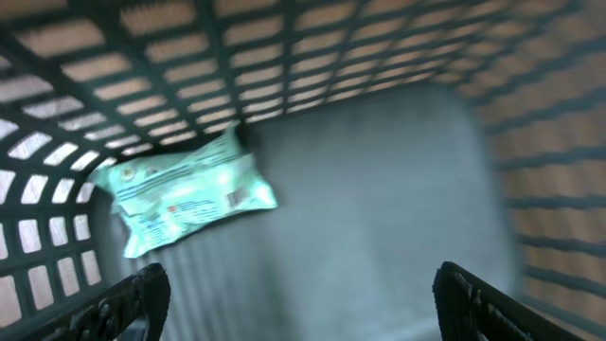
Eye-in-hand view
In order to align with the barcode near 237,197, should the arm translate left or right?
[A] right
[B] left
B
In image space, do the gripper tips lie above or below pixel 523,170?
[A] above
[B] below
B
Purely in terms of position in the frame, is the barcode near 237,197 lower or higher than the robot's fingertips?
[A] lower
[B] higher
B
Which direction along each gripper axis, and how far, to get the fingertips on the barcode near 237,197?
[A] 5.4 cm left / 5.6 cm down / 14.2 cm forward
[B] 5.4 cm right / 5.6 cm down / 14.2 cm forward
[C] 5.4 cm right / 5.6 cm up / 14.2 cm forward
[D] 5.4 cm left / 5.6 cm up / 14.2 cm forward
A
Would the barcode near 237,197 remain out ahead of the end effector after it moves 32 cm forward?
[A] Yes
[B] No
B
